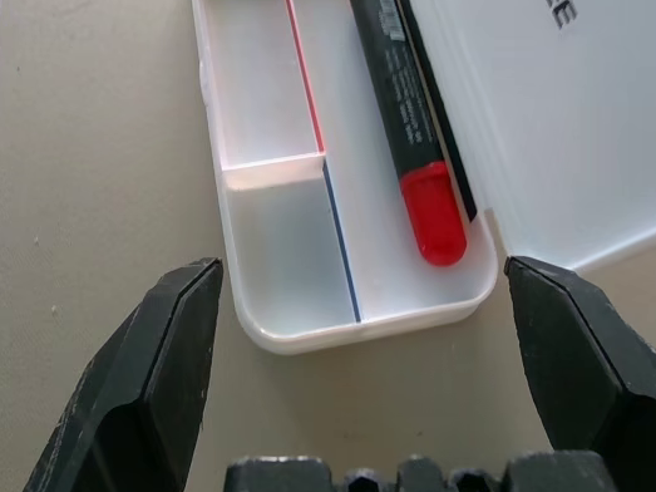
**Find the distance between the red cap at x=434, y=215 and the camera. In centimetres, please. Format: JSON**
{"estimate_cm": 17.0}

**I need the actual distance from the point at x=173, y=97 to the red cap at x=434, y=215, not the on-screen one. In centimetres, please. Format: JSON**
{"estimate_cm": 11.4}

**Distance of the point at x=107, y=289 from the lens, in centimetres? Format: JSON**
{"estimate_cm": 16.9}

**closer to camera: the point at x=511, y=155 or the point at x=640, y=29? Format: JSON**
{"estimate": "point at x=640, y=29"}

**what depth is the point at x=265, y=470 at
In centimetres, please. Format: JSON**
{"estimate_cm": 6.1}

